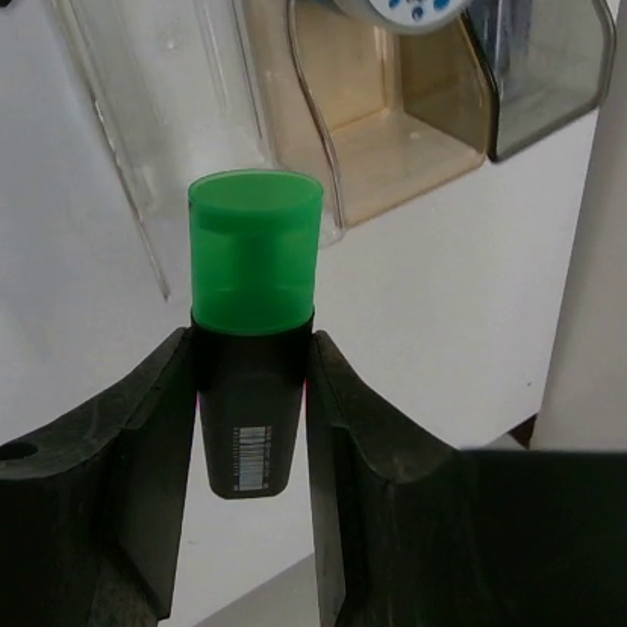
**Question:** Tell me the distance from the viewpoint to the green highlighter at <255, 218>. In mm, please.
**Answer:** around 118 mm

**Question:** Do you know how wide the green highlighter at <255, 218> is in mm?
**Answer:** around 27 mm

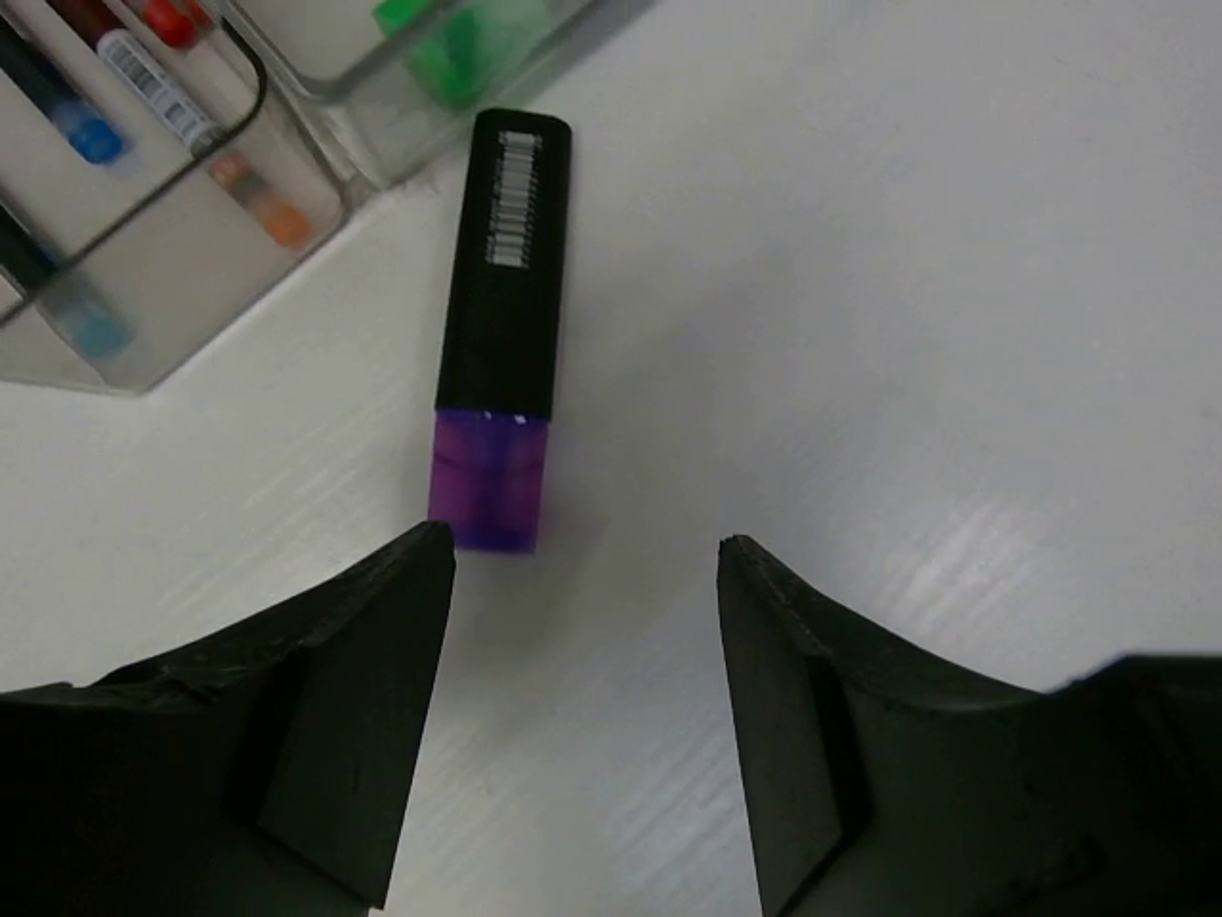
**Question:** Tell me the distance from the viewpoint to the highlighter at <503, 319>. In mm, please.
**Answer:** around 172 mm

**Question:** Do you know how wide the highlighter at <503, 319> is in mm?
**Answer:** around 26 mm

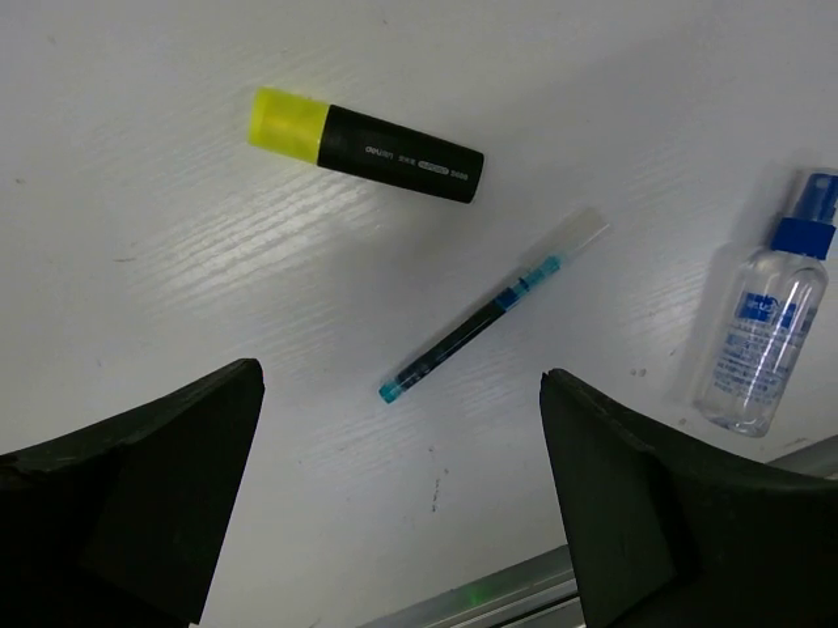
**Question:** Tell me the distance from the viewpoint to the blue-capped bottle at <781, 287>. In mm, please.
**Answer:** around 246 mm

**Question:** Do you know how wide the yellow highlighter at <335, 138> is in mm?
**Answer:** around 25 mm

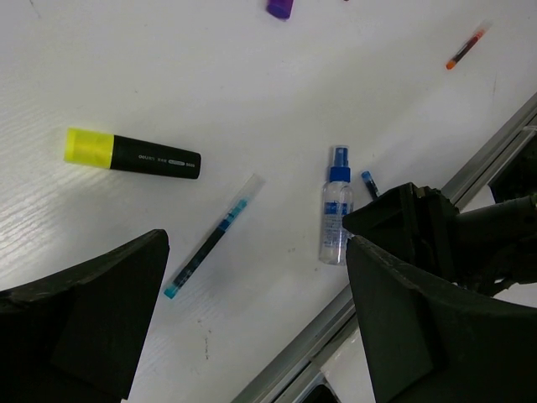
**Question:** Tell me the distance from the viewpoint to the blue-capped bottle at <338, 196>. In mm, please.
**Answer:** around 362 mm

